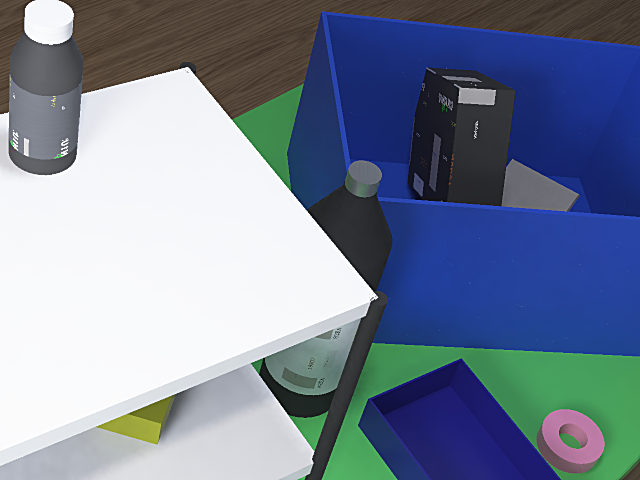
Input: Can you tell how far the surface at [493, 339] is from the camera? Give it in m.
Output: 1.34 m
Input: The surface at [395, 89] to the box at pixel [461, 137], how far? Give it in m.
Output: 0.19 m
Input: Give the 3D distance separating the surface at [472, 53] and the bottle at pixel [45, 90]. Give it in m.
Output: 0.75 m
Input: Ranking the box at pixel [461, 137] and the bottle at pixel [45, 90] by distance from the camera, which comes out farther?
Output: the box
